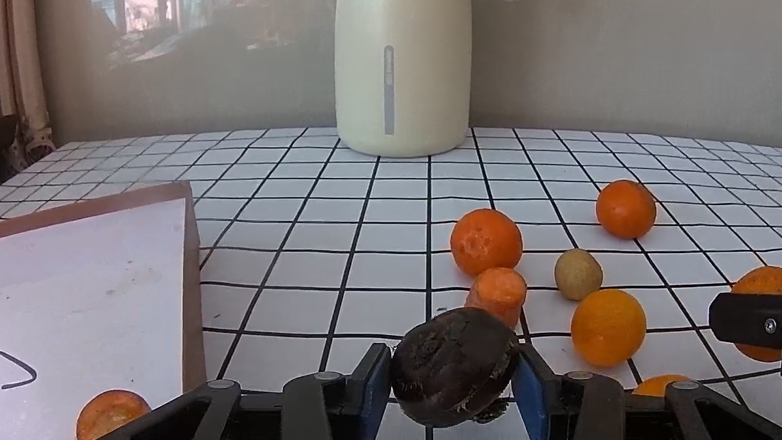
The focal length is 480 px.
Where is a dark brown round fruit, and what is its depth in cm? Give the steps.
Pixel: (451, 368)
Edge pixels: (394, 393), (518, 340)
Apparent span = √((518 - 394)² + (393 - 340)²) = 135 px
True span ≈ 3.9 cm
Distance = focal length × true span / apparent span = 480 × 3.9 / 135 = 13.9 cm
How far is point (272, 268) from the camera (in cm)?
27.0
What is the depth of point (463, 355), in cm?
13.1
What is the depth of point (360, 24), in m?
0.38
